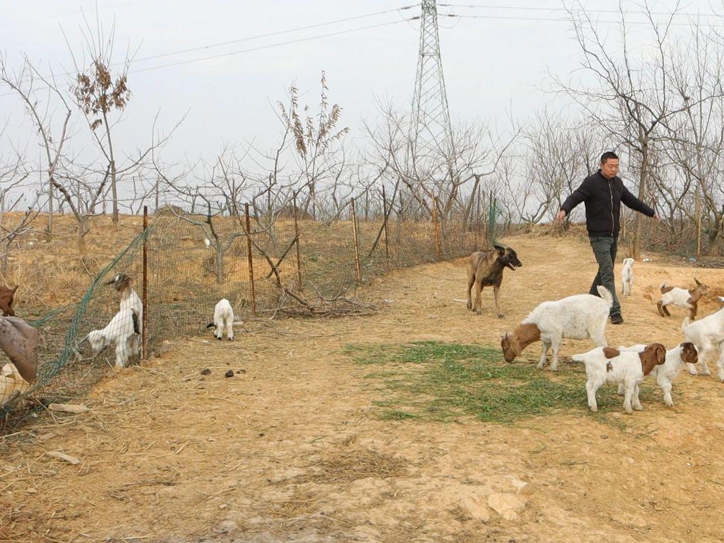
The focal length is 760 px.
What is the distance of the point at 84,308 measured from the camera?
27.3 feet

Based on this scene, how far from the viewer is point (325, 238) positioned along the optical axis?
2226 cm

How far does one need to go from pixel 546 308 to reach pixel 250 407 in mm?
3208

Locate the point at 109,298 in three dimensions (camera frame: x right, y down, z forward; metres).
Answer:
(-3.28, 0.35, 10.46)

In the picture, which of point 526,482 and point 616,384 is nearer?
point 526,482

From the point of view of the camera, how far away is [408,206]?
79.2 ft

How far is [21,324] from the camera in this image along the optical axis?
21.4 ft

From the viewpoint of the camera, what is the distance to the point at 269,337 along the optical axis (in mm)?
10984

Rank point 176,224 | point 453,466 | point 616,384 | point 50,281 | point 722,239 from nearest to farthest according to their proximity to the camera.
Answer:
point 453,466 → point 616,384 → point 176,224 → point 50,281 → point 722,239

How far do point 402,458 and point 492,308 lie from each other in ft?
26.0

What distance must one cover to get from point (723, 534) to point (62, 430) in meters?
5.23

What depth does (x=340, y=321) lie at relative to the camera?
1235 centimetres

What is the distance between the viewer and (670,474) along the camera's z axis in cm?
565

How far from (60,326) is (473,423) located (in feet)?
24.5

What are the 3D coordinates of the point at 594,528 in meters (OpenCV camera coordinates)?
(1.51, 1.67, 4.81)

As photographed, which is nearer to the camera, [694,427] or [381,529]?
[381,529]

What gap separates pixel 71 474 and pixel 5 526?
905 mm

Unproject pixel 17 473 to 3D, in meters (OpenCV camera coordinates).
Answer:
(-2.39, 1.42, 5.66)

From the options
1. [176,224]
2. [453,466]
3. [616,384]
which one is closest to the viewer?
[453,466]

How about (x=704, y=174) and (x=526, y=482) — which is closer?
(x=526, y=482)

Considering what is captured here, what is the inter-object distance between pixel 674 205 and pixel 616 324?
52.9 feet

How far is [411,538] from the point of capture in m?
4.52

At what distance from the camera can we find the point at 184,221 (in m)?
11.4
